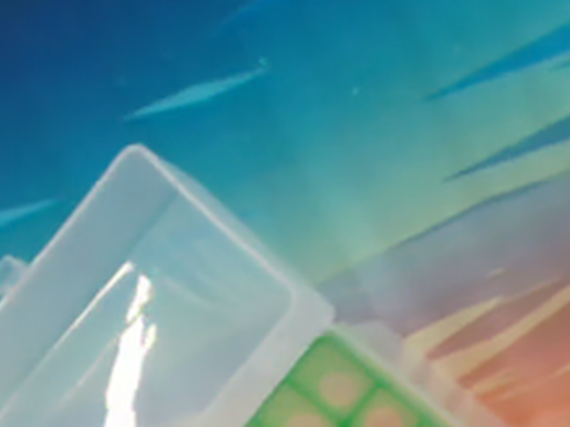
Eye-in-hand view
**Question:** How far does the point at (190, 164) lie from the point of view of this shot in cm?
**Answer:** approximately 50.6 centimetres

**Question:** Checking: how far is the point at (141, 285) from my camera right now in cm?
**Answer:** approximately 47.7 centimetres

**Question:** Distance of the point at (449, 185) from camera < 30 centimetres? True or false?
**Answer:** false

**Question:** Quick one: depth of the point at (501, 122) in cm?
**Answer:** approximately 48.2 centimetres

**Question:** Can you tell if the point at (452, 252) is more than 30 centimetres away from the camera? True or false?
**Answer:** true

